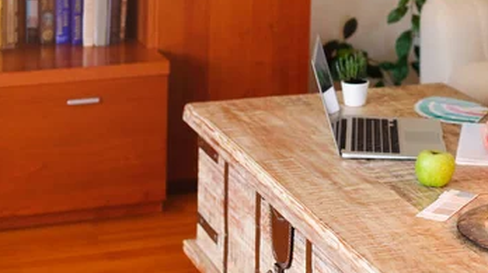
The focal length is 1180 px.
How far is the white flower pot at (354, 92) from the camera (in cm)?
280.3
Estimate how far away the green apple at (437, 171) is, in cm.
223.2
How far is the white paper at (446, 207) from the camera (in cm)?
213.9
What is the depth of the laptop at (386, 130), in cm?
255.1
